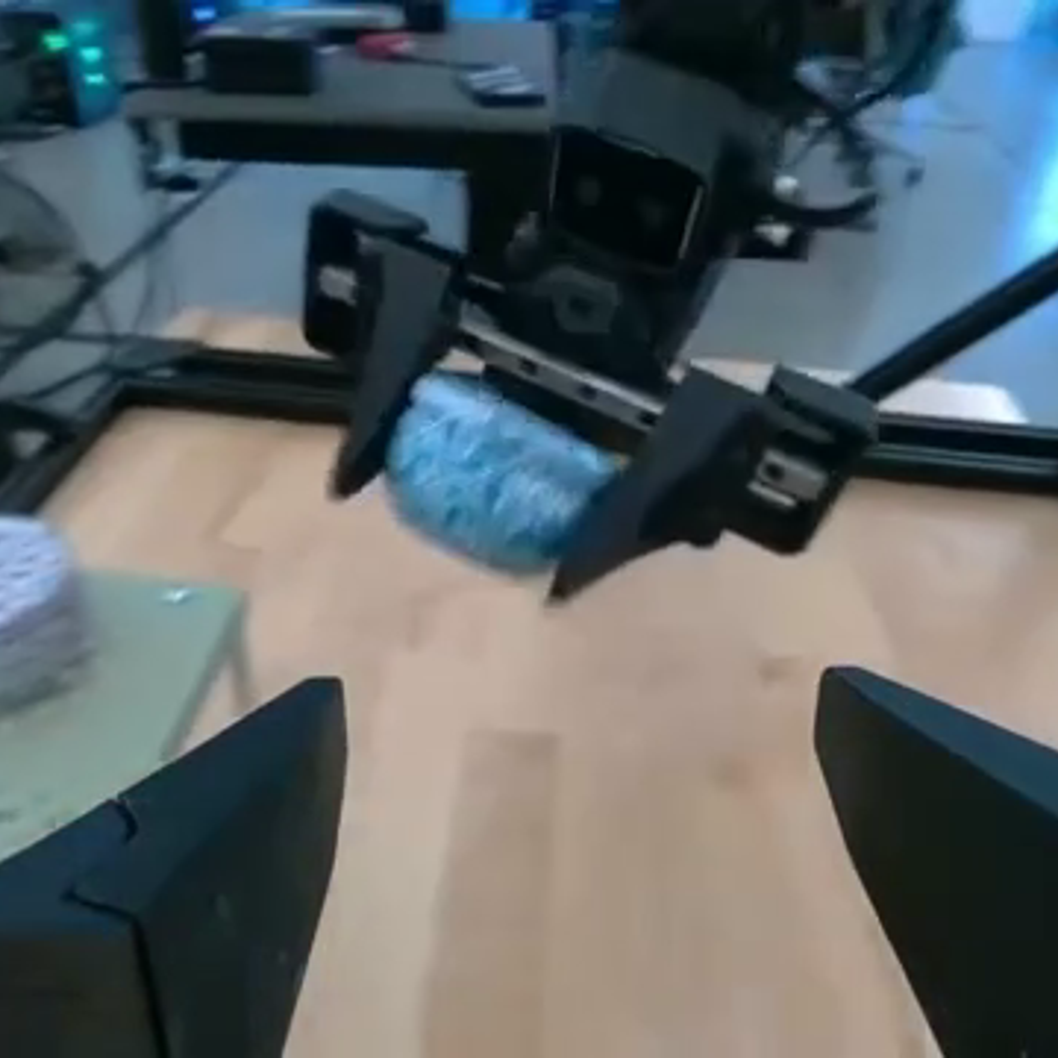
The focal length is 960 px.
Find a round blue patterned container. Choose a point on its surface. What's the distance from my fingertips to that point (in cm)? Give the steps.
Where the fingertips would meet: at (575, 705), depth ~ 11.0 cm
Round blue patterned container: at (495, 480), depth ~ 24.1 cm
Ahead = object depth - fingertip depth = 24.1 - 11.0 = 13.1 cm
Right of the fingertips ~ -0.8 cm
Down from the fingertips ~ -3.4 cm
Distance = sqrt(ahead**2 + right**2 + down**2) = sqrt(13.1**2 + (-0.8)**2 + (-3.4)**2) = 13.6 cm
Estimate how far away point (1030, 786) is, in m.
0.07
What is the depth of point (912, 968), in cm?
8.8
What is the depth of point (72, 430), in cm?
65.8
